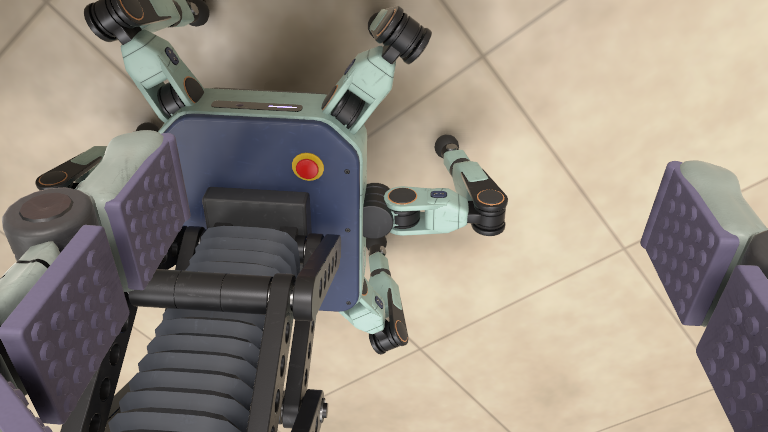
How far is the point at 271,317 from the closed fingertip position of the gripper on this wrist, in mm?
547

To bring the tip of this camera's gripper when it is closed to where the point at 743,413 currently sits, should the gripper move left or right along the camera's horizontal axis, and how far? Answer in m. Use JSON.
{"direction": "right", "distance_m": 0.050}

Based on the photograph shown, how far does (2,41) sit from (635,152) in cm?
121.1

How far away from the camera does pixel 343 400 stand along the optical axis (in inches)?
66.53

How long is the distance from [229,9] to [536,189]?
0.681 metres

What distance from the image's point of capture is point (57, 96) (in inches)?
46.94

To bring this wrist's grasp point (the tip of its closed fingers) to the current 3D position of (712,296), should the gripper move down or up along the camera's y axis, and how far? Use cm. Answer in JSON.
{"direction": "down", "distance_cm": 2.2}

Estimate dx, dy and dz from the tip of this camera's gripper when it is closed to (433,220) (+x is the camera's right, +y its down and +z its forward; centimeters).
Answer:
(7.3, 1.4, 84.8)

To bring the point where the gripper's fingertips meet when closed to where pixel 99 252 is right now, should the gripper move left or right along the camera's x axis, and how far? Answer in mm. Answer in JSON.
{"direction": "left", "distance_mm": 57}

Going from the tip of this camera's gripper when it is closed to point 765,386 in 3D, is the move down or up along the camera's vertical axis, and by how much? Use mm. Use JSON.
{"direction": "down", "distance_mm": 32}

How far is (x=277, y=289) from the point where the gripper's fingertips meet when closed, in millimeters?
555

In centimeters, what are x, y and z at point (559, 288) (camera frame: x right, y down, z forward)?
(40.2, 16.6, 140.1)

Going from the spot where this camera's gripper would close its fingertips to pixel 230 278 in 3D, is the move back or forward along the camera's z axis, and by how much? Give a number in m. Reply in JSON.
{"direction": "forward", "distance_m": 0.547}

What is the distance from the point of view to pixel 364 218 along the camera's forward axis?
982 millimetres

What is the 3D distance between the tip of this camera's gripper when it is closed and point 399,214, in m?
0.841

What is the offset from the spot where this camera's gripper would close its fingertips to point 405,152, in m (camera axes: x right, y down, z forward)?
(0.036, -0.120, 1.078)

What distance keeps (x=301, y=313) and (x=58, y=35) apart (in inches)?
31.55

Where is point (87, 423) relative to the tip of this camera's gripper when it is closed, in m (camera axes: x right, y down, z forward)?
(-0.305, 0.215, 0.475)

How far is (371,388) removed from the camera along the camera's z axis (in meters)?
1.652

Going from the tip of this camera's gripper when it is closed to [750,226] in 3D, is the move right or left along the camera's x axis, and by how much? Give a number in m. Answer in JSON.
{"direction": "right", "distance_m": 0.059}
